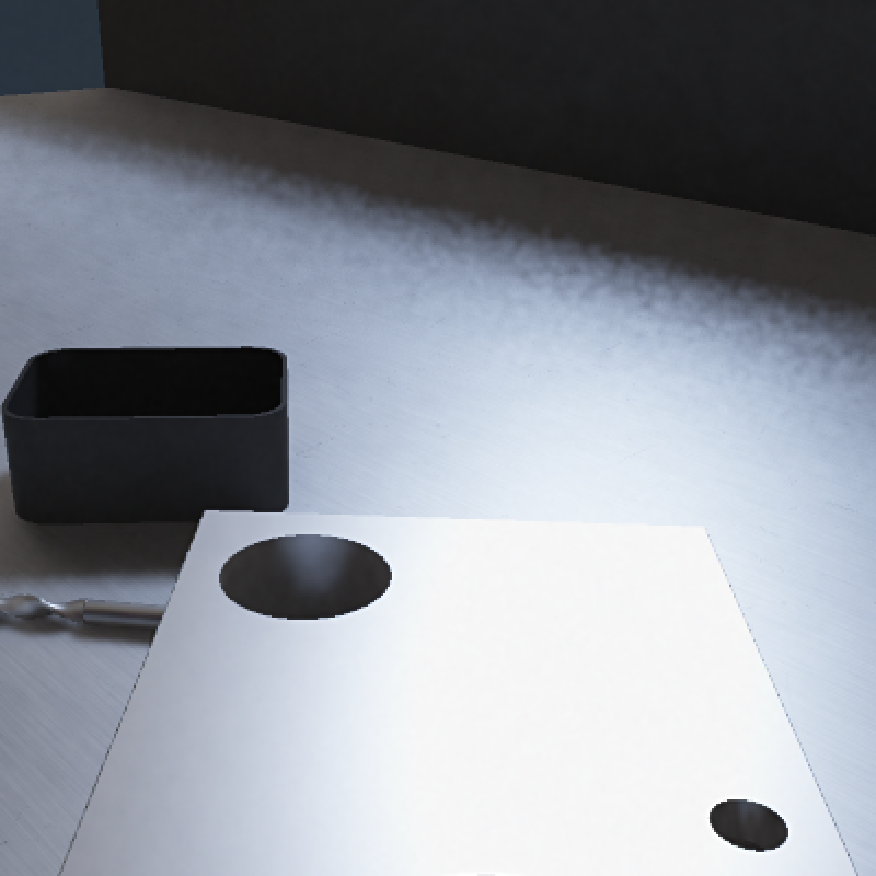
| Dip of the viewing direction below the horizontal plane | 23 degrees |
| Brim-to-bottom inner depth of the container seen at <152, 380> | 3.8 centimeters |
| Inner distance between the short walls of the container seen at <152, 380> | 9.5 centimeters |
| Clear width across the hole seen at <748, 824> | 1.1 centimeters |
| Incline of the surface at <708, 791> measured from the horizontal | 1 degree |
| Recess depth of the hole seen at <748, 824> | 0.8 centimeters |
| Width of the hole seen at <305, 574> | 3.4 centimeters |
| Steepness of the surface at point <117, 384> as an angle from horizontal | 90 degrees |
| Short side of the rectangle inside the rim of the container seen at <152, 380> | 7.2 centimeters |
